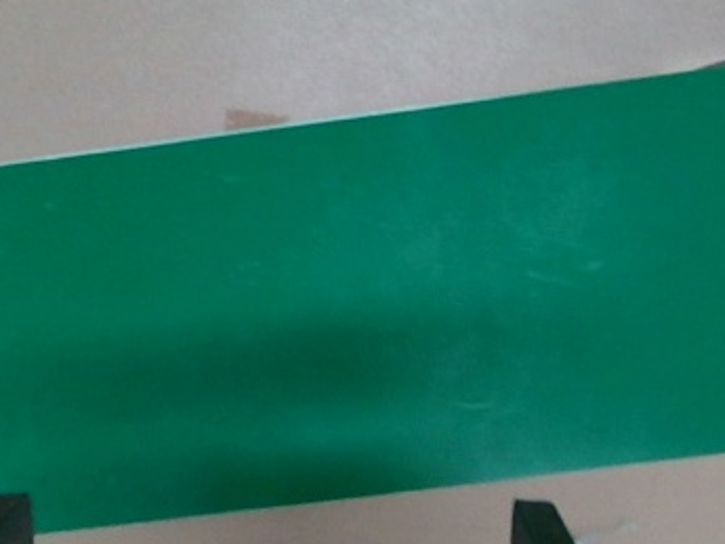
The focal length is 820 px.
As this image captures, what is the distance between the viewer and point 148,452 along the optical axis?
324mm

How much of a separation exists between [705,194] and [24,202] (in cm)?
26.2

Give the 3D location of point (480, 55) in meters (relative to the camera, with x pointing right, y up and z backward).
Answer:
(0.054, 0.100, -0.372)

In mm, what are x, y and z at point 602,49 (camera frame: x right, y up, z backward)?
(110, 103, -372)

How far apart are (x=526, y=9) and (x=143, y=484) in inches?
10.44

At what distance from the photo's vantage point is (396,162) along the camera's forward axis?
31.0cm

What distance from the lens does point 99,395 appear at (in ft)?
1.054

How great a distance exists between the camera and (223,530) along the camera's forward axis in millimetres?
401

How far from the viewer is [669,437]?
32.2 cm

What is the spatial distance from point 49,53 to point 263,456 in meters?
0.212

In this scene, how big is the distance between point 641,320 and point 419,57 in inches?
6.02

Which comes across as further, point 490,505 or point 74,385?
point 490,505

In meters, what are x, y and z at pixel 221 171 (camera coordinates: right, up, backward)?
(-0.054, 0.039, -0.310)

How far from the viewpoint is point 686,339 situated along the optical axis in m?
0.318

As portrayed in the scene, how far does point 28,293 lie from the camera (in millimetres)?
316

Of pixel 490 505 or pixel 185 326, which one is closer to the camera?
pixel 185 326

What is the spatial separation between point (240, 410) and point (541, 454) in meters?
0.118

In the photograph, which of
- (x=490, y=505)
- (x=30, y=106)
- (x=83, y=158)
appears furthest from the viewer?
(x=490, y=505)

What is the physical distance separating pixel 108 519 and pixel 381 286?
144mm

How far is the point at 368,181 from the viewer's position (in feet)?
1.020

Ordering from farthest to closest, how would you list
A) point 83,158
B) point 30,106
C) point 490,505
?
1. point 490,505
2. point 30,106
3. point 83,158

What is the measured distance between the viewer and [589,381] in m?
0.320
